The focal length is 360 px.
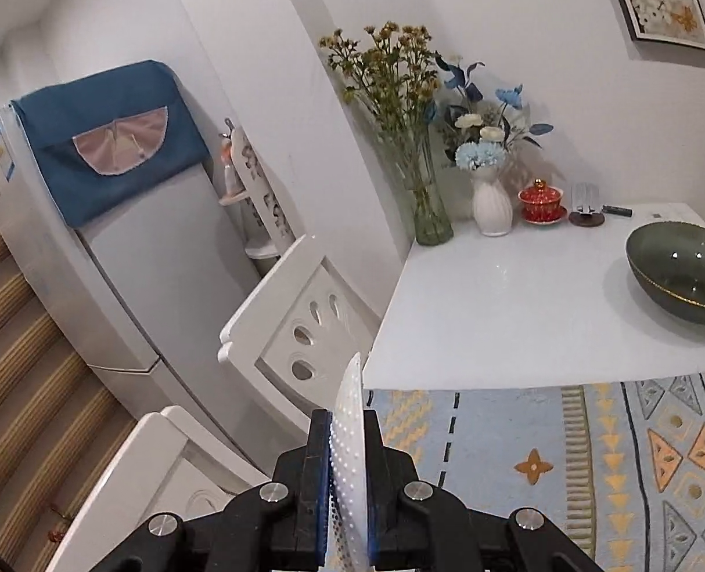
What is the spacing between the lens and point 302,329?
24.17 inches

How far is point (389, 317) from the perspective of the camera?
66.2 centimetres

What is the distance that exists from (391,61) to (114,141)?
0.69m

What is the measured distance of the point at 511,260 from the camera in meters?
0.69

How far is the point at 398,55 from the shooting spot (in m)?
0.62

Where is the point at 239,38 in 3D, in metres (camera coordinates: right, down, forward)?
(-0.234, -0.555, 0.622)

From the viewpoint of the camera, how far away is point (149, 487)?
31.7 centimetres

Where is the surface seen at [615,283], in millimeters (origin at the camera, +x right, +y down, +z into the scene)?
(464, -20, 510)

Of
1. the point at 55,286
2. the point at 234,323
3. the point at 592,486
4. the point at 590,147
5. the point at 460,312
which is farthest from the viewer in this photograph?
the point at 55,286

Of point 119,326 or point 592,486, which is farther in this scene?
point 119,326

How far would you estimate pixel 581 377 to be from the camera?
1.275ft

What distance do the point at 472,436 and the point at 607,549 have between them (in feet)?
0.70

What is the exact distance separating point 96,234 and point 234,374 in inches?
22.31

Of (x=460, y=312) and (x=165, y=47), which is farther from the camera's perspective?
(x=165, y=47)

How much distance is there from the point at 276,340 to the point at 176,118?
808mm

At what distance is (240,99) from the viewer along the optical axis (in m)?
0.71

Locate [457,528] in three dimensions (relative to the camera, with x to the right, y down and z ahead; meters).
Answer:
(0.022, 0.048, 0.058)

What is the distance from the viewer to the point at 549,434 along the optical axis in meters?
0.34

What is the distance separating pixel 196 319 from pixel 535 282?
2.786 feet

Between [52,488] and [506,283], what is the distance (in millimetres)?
1631

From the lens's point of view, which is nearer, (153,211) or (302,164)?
(302,164)

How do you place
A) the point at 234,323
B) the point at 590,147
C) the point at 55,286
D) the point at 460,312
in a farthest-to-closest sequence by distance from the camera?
1. the point at 55,286
2. the point at 590,147
3. the point at 460,312
4. the point at 234,323

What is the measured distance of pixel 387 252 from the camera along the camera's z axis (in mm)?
826
